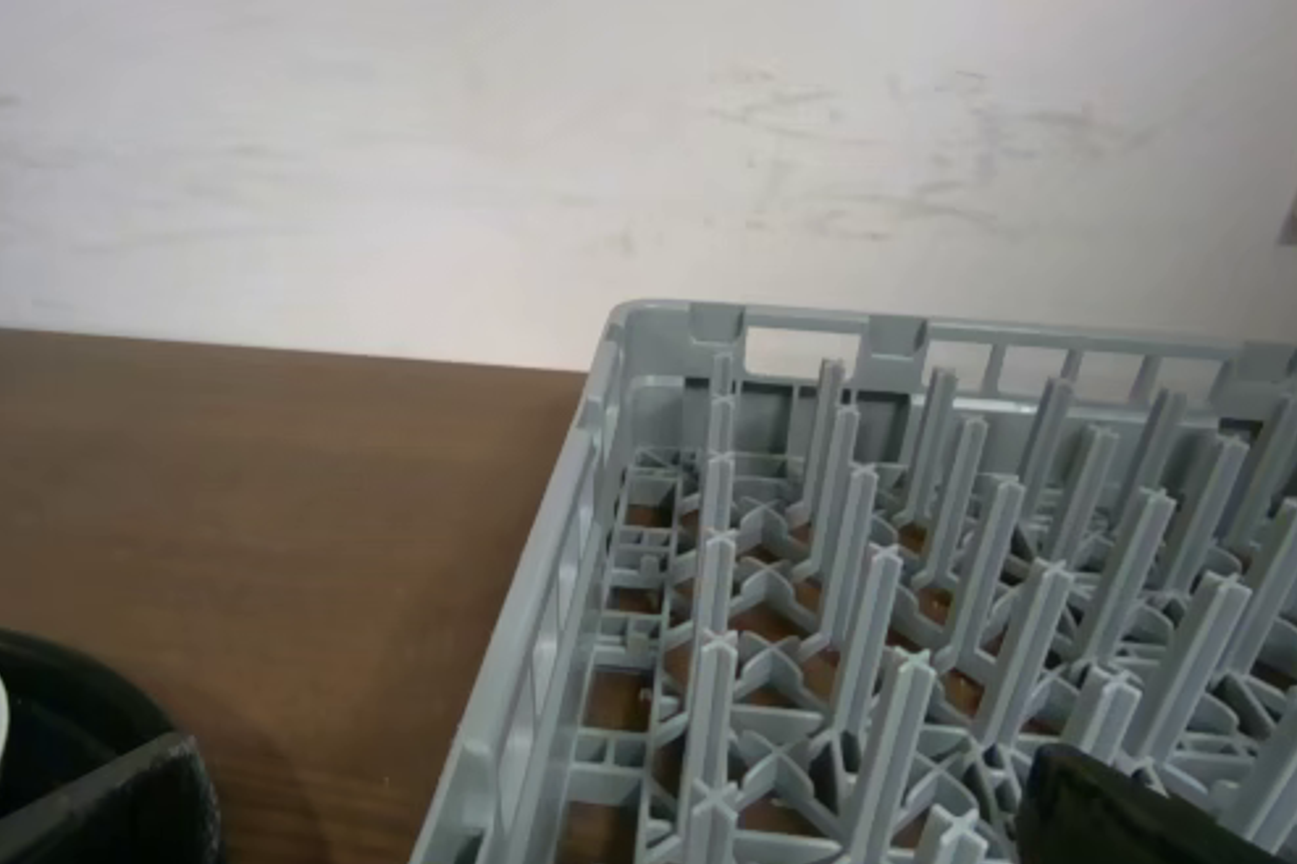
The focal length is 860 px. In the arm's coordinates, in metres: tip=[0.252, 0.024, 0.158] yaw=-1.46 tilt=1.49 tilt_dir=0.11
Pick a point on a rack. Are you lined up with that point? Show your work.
Rack: pixel (964, 655)
Spot straight below the gripper: below the picture
Offset right in the picture: about 0.150 m
Offset up in the picture: about 0.208 m
Picture right, in the arm's axes = (cos(yaw), sin(yaw)) = (cos(-1.46), sin(-1.46)) = (0.111, -0.994)
Picture up, in the arm's axes = (-sin(yaw), cos(yaw)) = (0.994, 0.111)
Move = offset right * picture right + offset up * picture up = 0.150 * (0.111, -0.994) + 0.208 * (0.994, 0.111) = (0.223, -0.126) m
Target = tip + move = (0.252, 0.024) + (0.223, -0.126) = (0.475, -0.102) m
Distance to move = sqrt(0.223^2 + (-0.126)^2) = 0.256 m
Lined up (within 0.02 m)? 0.256 >= 0.02, so no
